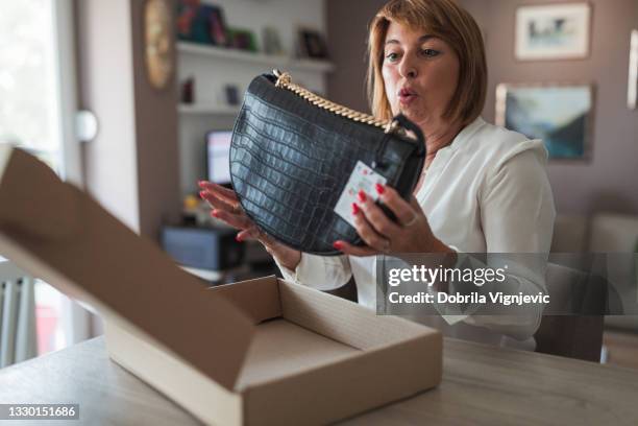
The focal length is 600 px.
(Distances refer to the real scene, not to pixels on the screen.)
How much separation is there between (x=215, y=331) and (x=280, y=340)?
0.33 m

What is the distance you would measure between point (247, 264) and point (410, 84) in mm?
2140

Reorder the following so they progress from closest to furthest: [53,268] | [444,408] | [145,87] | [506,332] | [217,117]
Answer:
[53,268] < [444,408] < [506,332] < [145,87] < [217,117]

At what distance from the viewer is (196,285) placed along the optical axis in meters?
0.61

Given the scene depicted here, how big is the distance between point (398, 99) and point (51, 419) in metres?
0.92

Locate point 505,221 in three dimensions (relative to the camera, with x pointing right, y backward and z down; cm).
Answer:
(36, -116, 2)

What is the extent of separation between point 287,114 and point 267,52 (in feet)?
11.1

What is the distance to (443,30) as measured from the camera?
127 centimetres

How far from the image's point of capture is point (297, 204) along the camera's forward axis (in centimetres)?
86

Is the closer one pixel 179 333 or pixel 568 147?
pixel 179 333

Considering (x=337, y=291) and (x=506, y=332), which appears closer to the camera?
(x=506, y=332)

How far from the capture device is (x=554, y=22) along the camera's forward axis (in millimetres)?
4164

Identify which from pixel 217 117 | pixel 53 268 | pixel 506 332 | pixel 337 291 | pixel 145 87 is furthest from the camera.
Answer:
pixel 217 117

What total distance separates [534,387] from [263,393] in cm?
39

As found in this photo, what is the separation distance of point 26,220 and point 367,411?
435 millimetres

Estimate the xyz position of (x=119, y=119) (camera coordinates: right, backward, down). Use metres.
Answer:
(-0.99, -2.95, -0.46)

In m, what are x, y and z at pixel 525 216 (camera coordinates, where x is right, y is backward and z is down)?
(0.40, -1.16, 0.01)

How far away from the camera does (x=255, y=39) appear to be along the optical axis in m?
4.05

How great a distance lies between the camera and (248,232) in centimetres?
106

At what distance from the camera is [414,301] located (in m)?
1.16

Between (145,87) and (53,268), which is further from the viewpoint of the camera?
(145,87)

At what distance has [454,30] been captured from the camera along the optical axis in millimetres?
1269

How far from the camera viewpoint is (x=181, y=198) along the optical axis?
341 cm
